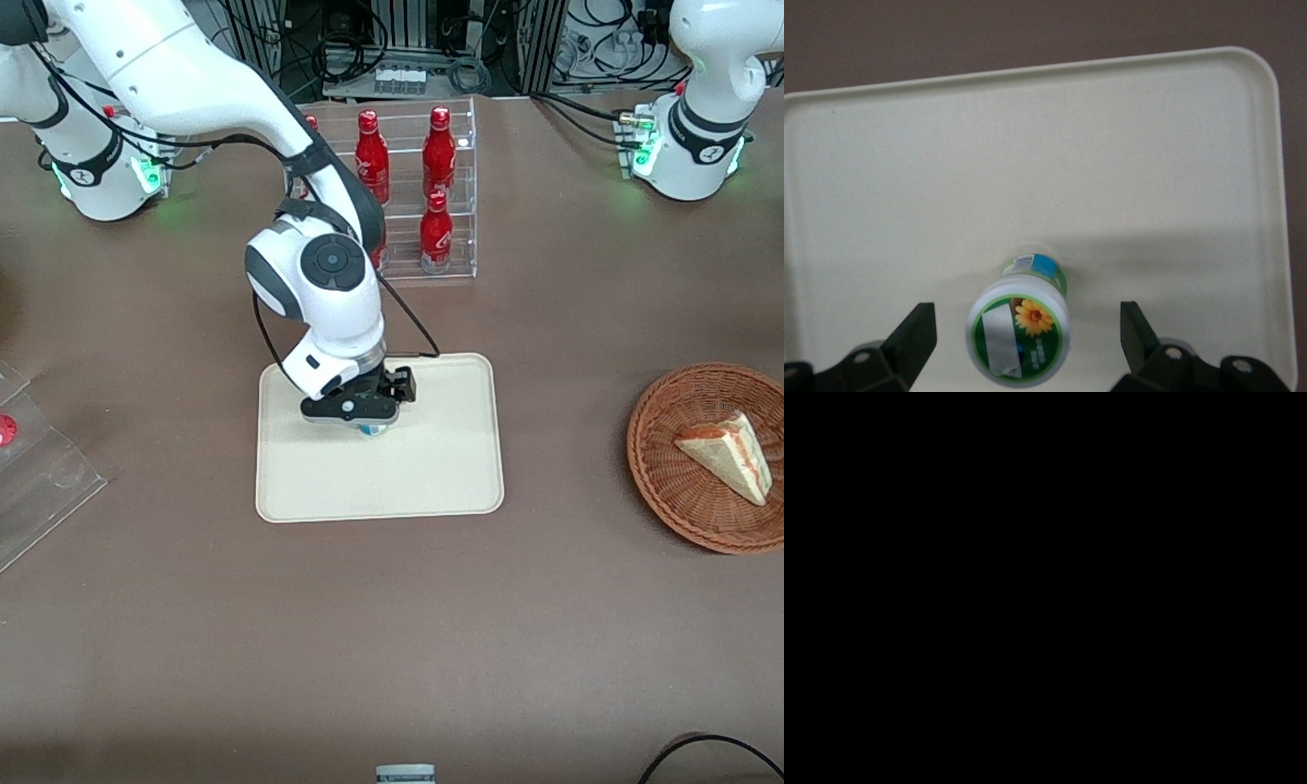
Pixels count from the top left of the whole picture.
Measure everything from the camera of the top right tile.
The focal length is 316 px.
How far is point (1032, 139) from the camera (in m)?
0.238
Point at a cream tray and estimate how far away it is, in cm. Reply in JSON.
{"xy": [1029, 163], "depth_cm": 23.9}
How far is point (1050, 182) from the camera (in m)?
0.239
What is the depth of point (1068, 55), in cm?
23.7
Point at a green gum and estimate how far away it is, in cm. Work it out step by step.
Position in the image: (1019, 330)
Edges: (967, 320), (1068, 320)
Apparent size = 1068 - 967 = 101 px
Physical size: about 5.1 cm
Depth = focal length * physical size / apparent size = 316 * 5.1 / 101 = 16.0 cm
